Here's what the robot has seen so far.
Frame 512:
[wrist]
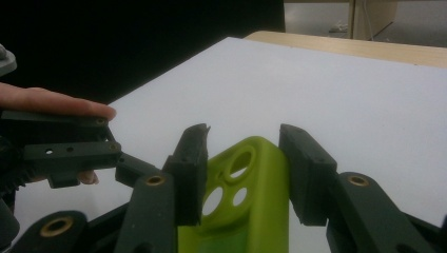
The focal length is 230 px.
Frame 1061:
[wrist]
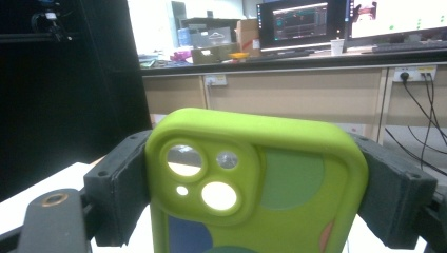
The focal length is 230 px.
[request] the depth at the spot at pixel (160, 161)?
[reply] Roughly 8.3 cm from the viewpoint.
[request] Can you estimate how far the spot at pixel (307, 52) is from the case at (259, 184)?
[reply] ~178.0 cm
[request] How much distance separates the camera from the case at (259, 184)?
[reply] That's 8.0 cm.
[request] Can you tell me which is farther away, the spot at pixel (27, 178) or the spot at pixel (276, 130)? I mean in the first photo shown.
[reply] The spot at pixel (276, 130) lies farther out.
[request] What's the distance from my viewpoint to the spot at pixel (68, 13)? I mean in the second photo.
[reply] 126.3 cm.
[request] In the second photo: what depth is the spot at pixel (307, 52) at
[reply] 166.0 cm, roughly.
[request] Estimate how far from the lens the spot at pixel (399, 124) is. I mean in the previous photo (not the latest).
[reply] I'd say 23.5 cm.
